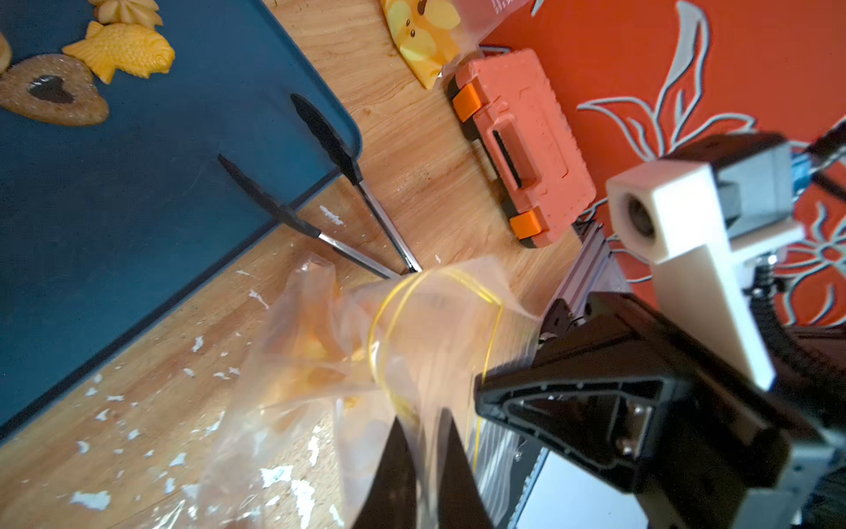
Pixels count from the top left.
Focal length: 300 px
Q1. Looking at the image, how far left or right of the fingertips is the orange case at column 522, row 141? (in inches) No need to be exact.
A1. Right 5 inches.

Q2. Would the gripper have to move left or right to meet the yellow fish cookie at column 122, row 53?
A2. Left.

Q3. Find the depth of the orange case at column 522, row 141. (in inches) No need to be exact.
A3. 17 inches.

Q4. How far ahead of the fingertips, in the direction they point, is the yellow fish cookie at column 122, row 53? (in inches) No need to be exact.
A4. 8 inches.

